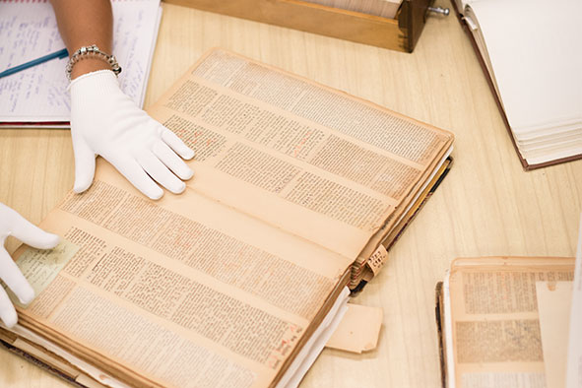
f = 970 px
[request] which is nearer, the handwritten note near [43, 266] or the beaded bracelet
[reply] handwritten note
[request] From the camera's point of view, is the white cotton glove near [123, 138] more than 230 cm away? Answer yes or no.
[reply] no
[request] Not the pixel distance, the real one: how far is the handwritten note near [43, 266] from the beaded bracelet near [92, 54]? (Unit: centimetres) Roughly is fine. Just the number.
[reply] 32
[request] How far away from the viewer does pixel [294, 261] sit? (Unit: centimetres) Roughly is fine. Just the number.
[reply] 110
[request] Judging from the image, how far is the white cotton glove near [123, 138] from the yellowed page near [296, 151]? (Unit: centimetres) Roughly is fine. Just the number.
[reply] 22
